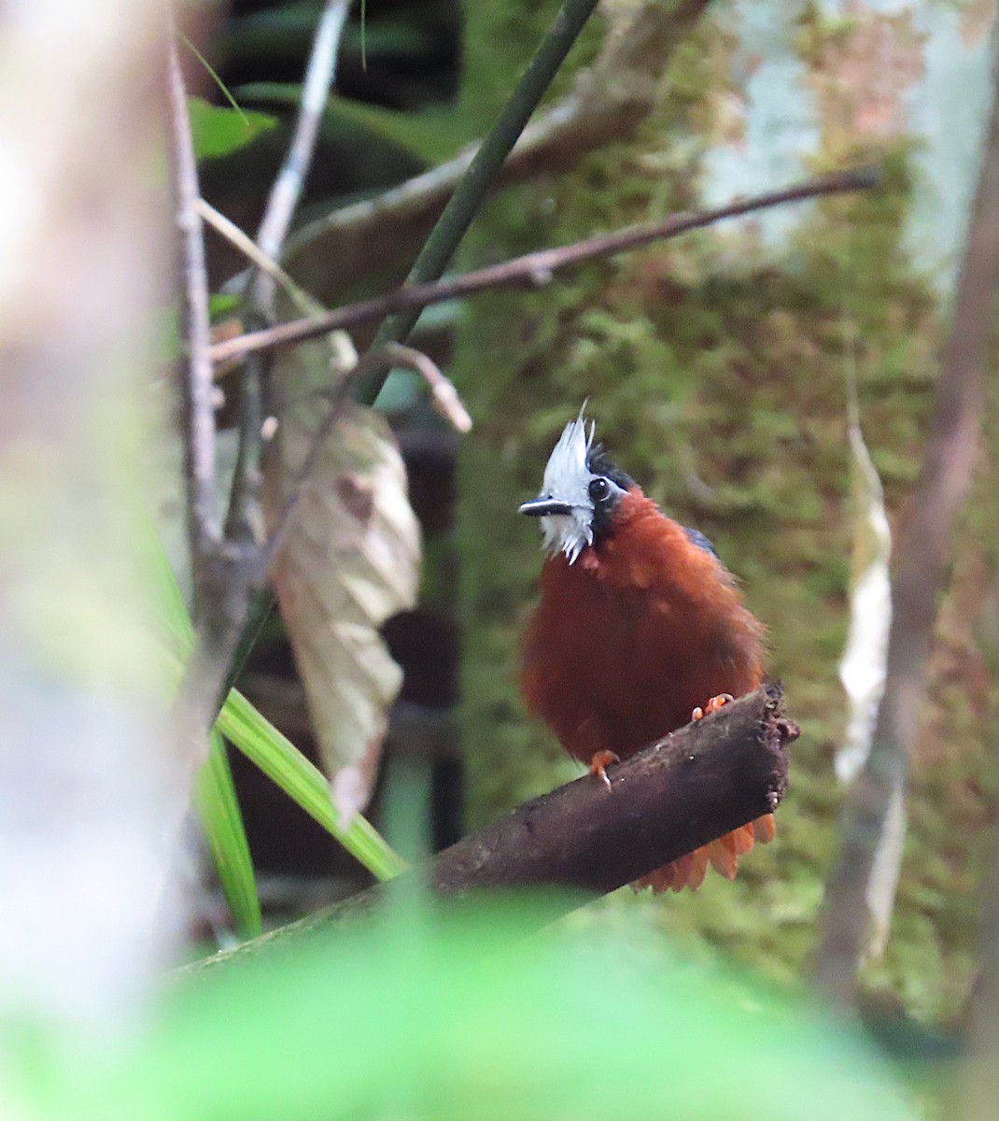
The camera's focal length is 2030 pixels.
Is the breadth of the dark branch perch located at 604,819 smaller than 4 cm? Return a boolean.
True

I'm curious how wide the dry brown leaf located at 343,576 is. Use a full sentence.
The dry brown leaf located at 343,576 is approximately 3.4 cm in width.

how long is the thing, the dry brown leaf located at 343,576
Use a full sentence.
In the real world, the longest dimension of the dry brown leaf located at 343,576 is about 11.2 cm.

